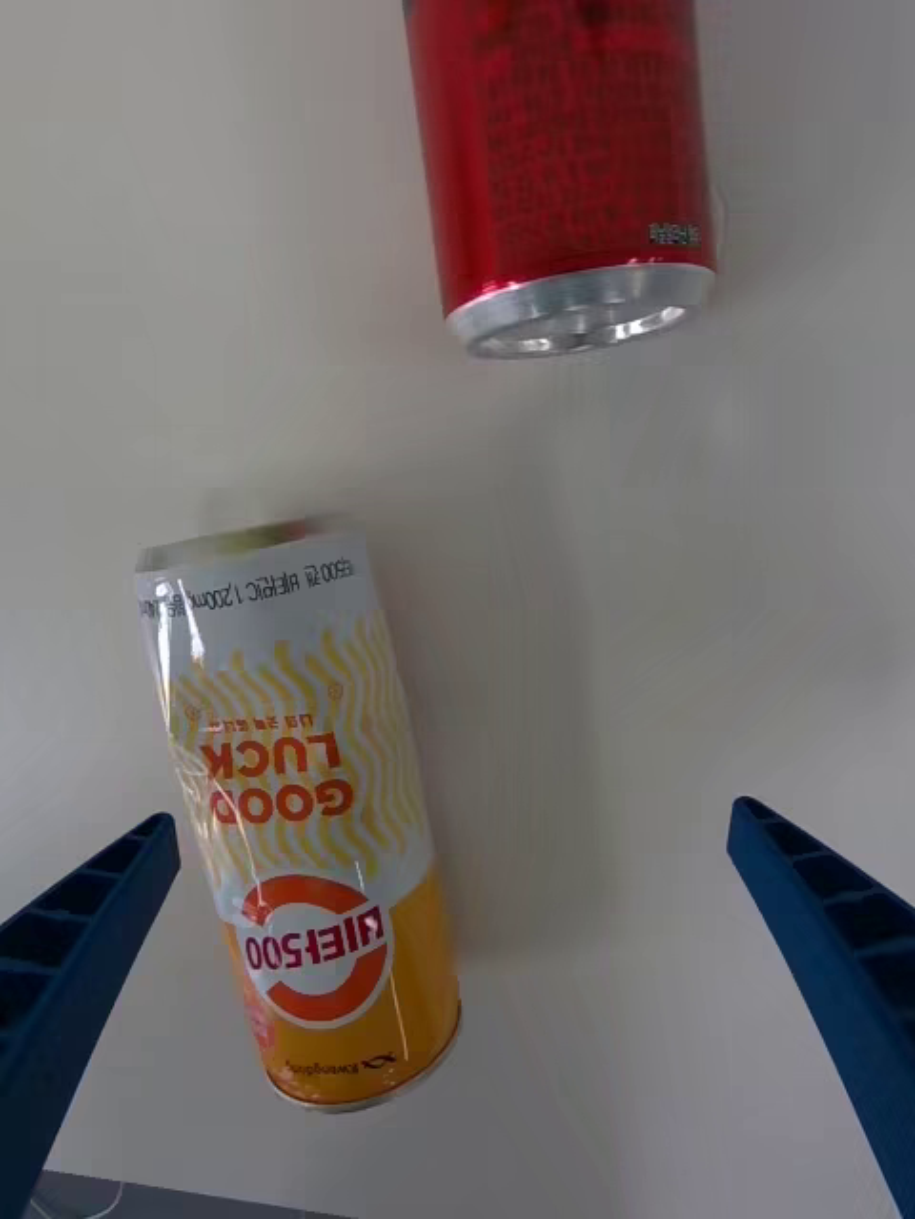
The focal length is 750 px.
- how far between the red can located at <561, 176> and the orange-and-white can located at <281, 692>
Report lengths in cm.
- 10.8 centimeters or so.
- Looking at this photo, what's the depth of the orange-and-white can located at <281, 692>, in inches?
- About 6.1 inches.
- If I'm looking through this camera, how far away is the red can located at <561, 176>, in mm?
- I'd say 119 millimeters.
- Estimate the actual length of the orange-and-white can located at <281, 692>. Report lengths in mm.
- It's about 131 millimeters long.
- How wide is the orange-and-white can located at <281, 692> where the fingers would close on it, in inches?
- Around 2.0 inches, I'd say.
